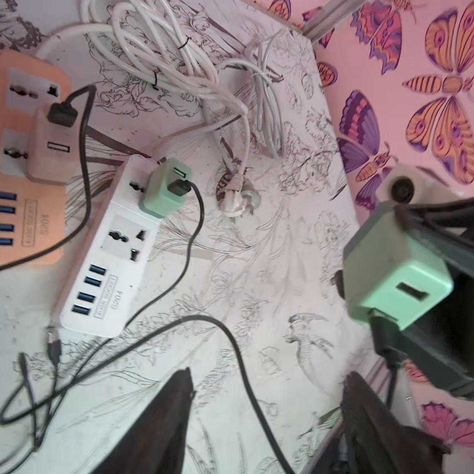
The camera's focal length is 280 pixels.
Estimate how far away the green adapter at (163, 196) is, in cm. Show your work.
Actual size: about 5.4 cm
Opposite edges: (155, 217), (179, 161)
Apparent size = sqrt((179 - 155)^2 + (217 - 161)^2) = 61 px
Depth = focal length * actual size / apparent size = 280 * 5.4 / 61 = 24.8 cm
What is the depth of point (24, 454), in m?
0.206
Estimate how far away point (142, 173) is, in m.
0.278
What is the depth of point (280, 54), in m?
0.560
